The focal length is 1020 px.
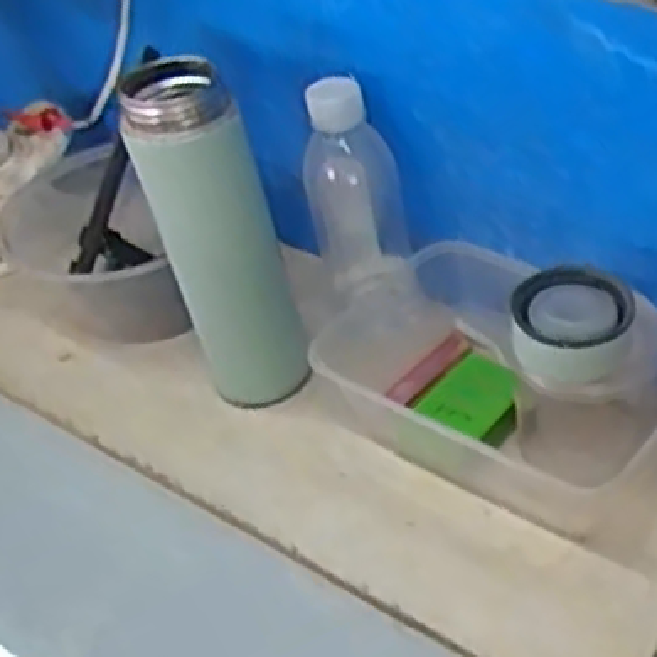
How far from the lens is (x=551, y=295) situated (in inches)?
20.50

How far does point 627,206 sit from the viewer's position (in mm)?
543

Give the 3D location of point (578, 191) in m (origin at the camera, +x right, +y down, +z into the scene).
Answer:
(0.140, -0.077, 0.561)

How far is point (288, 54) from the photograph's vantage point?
66.1cm

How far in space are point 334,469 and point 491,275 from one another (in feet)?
0.51

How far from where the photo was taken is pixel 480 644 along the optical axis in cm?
50.9

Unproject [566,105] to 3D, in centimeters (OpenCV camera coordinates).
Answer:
(12.5, -11.6, 52.6)

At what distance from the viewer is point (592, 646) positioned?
495 mm

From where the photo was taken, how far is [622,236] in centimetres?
55.7

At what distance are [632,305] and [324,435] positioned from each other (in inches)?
8.71

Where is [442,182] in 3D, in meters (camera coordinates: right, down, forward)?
(0.071, -0.088, 0.627)

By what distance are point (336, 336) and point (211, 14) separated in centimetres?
21.8

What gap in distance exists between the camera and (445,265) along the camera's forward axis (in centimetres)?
65.8

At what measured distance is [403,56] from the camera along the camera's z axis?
0.60 meters

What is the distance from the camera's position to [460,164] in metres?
0.61
